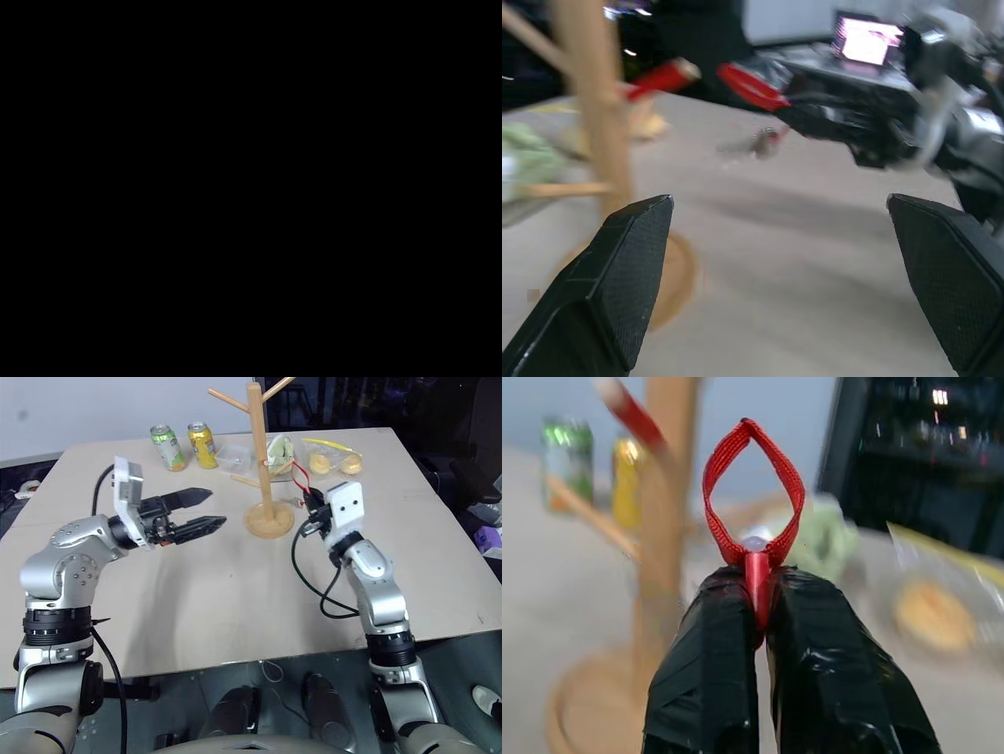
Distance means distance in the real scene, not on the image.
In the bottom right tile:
Q: Please estimate how far point column 685, row 498 lies from point column 682, row 405.
A: about 0.038 meters
Q: Is it point column 819, row 526 or point column 554, row 741 that's closer to the camera?
A: point column 554, row 741
Q: Tell me the distance from the viewpoint to point column 825, row 602.
A: about 0.078 meters
Q: Of point column 682, row 405 and point column 821, row 380, which lies nearer to the camera?
A: point column 682, row 405
